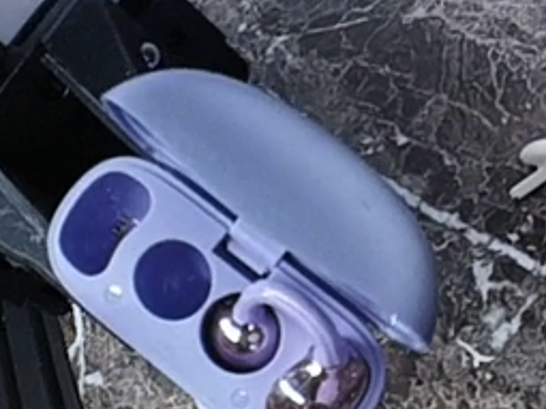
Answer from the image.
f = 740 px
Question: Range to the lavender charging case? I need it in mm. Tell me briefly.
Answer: I'd say 116mm.

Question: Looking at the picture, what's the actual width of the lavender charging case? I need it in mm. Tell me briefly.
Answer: 55mm

